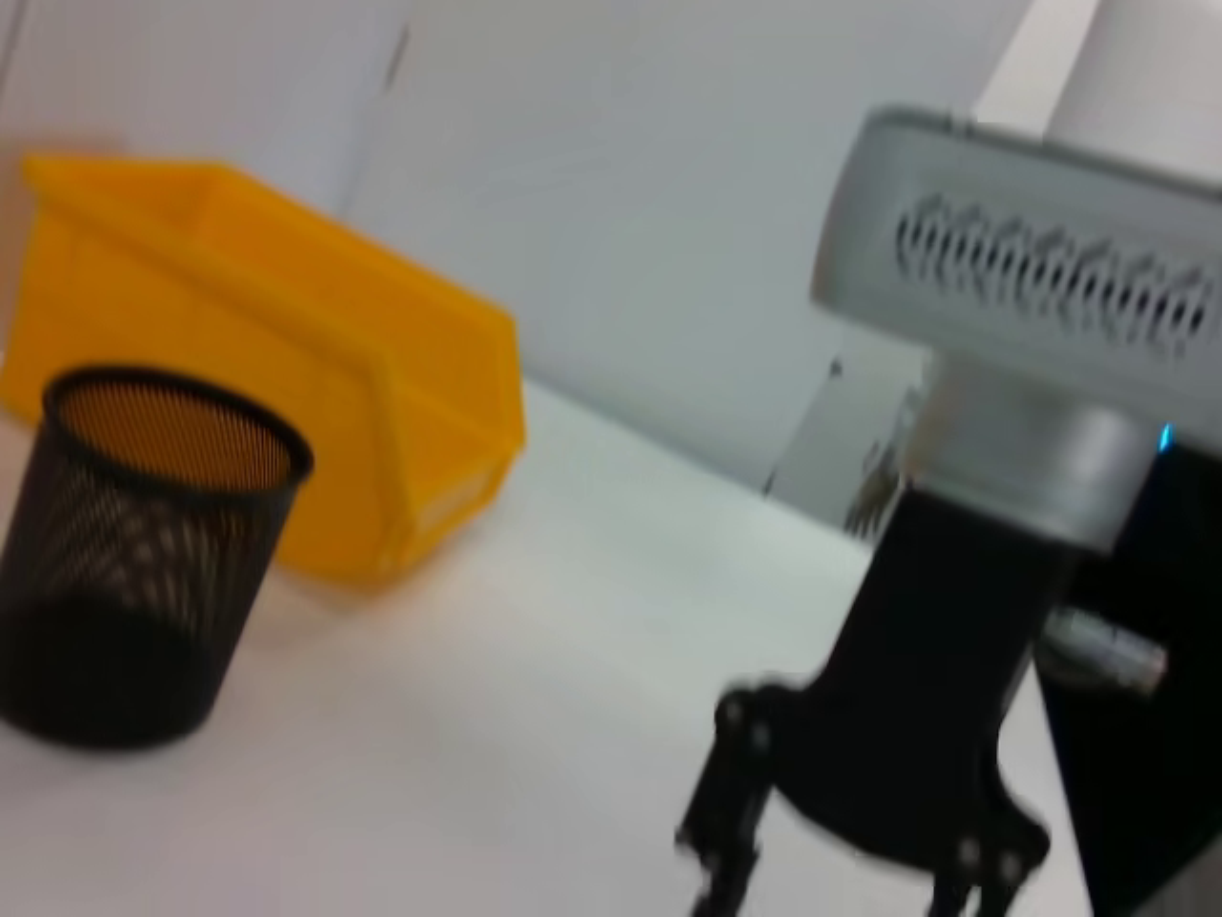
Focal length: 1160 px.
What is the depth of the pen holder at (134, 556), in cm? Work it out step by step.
Actual size ≈ 12.4 cm
Edge pixels: (94, 747), (192, 377)
Apparent size = sqrt((192 - 94)^2 + (747 - 377)^2) = 383 px
Distance from the camera = focal length * actual size / apparent size = 1160 * 12.4 / 383 = 37.6 cm
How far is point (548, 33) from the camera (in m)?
0.851
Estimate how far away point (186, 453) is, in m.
0.408
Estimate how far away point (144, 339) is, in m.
0.496
